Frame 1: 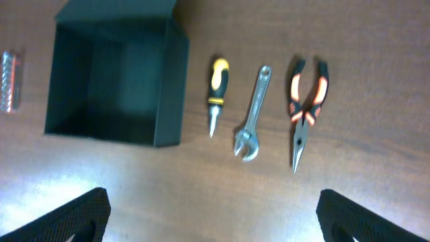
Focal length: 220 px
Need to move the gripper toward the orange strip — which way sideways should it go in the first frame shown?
right
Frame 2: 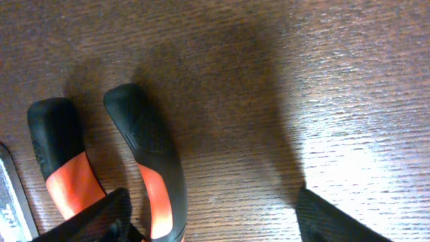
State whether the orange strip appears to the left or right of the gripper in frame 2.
left
